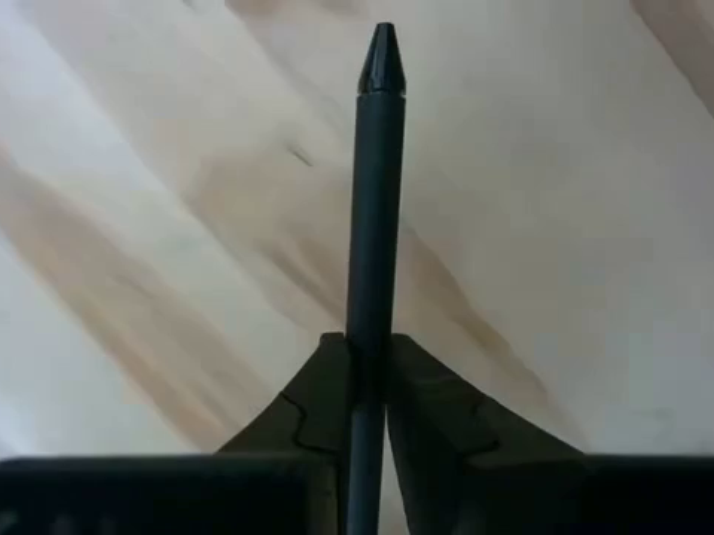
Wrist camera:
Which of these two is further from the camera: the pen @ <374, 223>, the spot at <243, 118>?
spot at <243, 118>
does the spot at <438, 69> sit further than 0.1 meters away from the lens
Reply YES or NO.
YES
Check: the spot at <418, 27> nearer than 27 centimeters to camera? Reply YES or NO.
YES
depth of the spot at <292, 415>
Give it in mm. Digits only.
67
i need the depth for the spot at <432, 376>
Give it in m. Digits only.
0.083
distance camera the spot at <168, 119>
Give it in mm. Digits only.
131
